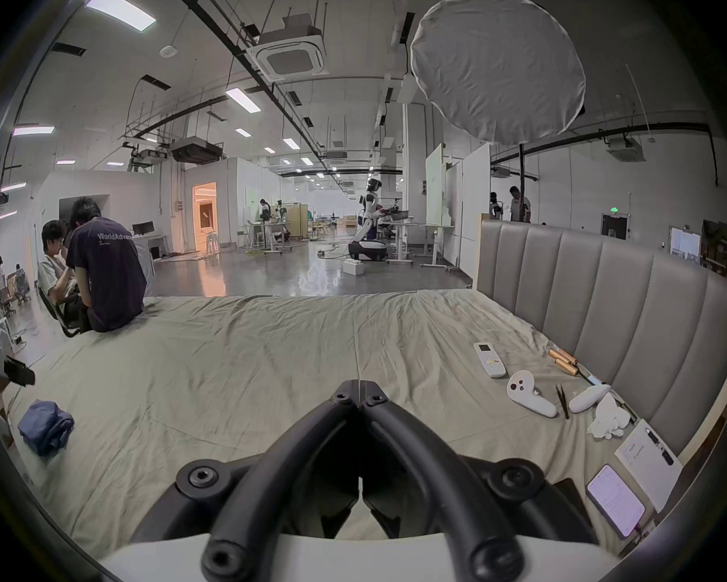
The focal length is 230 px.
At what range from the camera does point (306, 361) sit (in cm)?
54.6

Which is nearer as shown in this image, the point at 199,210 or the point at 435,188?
the point at 435,188

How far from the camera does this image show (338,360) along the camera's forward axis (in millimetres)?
557

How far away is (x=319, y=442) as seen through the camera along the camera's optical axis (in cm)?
6.4

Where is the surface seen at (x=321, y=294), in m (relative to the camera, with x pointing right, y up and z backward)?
(-0.481, -0.040, -2.587)

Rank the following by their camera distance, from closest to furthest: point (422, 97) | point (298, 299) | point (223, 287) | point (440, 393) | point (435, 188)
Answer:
point (440, 393) < point (298, 299) < point (223, 287) < point (435, 188) < point (422, 97)

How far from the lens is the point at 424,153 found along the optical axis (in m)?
5.131

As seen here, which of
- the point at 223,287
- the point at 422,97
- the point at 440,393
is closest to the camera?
the point at 440,393

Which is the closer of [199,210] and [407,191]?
[407,191]

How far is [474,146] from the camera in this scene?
550.5cm

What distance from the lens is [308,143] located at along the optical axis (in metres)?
6.408

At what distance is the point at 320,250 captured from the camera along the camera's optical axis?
5114 millimetres

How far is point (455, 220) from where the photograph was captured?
11.351 feet

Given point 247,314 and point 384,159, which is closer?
point 247,314

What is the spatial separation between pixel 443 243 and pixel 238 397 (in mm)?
4308

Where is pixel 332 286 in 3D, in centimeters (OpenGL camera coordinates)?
(-39.1, 5.3, -284.8)

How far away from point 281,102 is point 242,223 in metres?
3.801

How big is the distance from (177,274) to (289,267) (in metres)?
2.597

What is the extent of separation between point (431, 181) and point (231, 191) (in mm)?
5802

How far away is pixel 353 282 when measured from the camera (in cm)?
297.7

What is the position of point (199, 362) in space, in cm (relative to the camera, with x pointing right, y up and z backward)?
(-44.3, -19.7, -49.5)

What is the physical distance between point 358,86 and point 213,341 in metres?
7.133

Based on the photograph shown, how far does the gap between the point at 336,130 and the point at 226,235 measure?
506.3 centimetres
